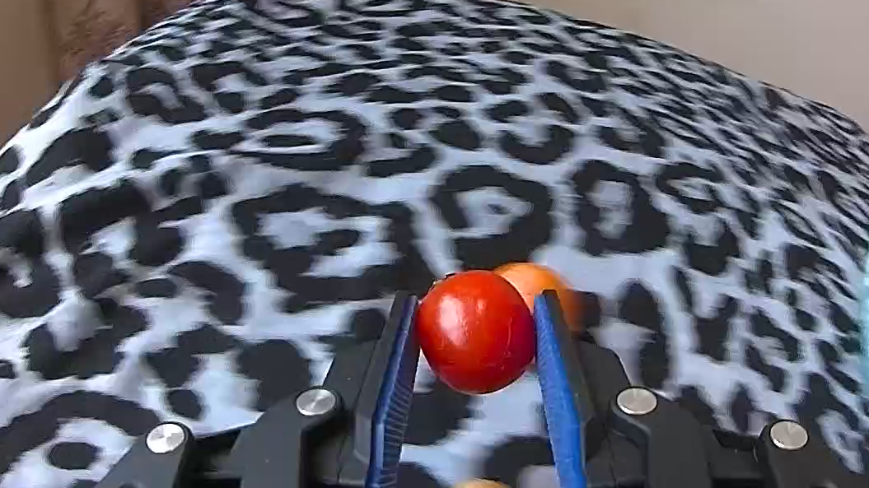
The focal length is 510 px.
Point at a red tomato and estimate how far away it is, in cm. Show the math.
Location: (474, 322)
Edge pixels: (447, 277), (504, 386)
Span in the image = √((504 − 447)² + (386 − 277)²) = 123 px
True span ≈ 2.9 cm
Depth = focal length × true span ÷ span in the image = 510 × 2.9 ÷ 123 = 12.0 cm
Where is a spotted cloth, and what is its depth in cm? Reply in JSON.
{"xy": [213, 214], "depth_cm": 21.4}
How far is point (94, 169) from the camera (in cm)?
20.3
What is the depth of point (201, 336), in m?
0.171
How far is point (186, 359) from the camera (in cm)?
16.2
